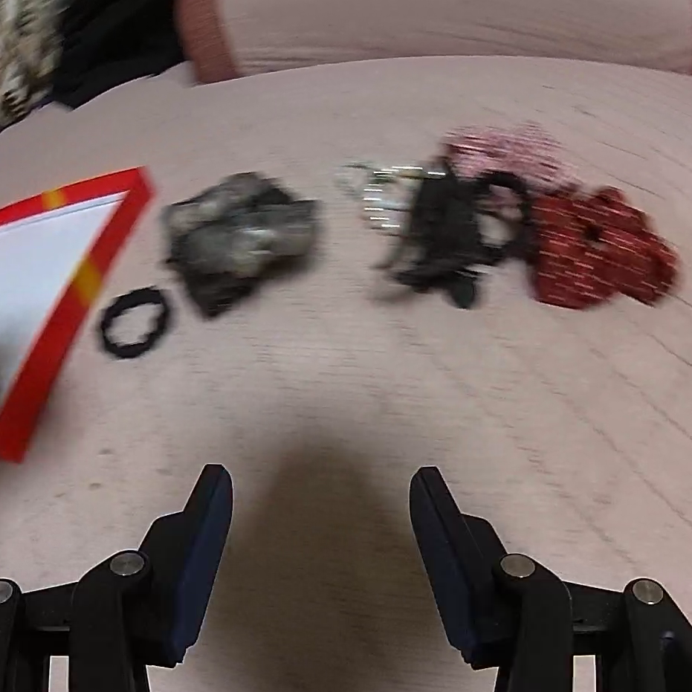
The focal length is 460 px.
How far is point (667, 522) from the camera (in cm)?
14.5
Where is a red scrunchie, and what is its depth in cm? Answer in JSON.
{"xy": [595, 246], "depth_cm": 20.8}
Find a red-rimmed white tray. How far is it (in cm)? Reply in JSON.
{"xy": [59, 306], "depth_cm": 26.7}
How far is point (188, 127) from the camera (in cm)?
45.1
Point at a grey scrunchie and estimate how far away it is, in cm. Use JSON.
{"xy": [238, 238], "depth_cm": 22.6}
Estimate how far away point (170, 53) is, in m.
0.593
